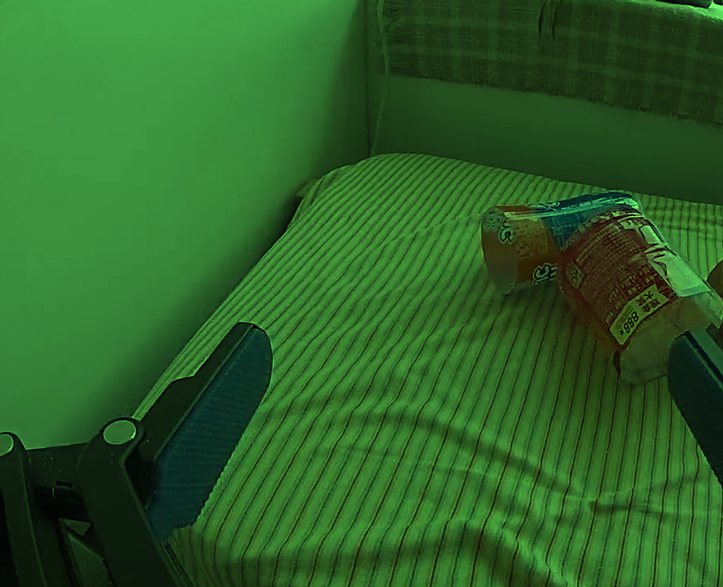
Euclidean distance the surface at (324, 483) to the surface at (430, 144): 494 millimetres
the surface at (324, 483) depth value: 249 millimetres
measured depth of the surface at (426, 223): 425 millimetres
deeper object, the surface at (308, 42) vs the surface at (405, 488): The surface at (308, 42)
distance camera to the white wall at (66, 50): 240 millimetres
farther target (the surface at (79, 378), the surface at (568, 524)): The surface at (79, 378)
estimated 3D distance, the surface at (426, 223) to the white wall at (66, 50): 322 millimetres
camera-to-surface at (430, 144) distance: 625 millimetres
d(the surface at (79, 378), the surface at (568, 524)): 334 millimetres
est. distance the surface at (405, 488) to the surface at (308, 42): 441 millimetres
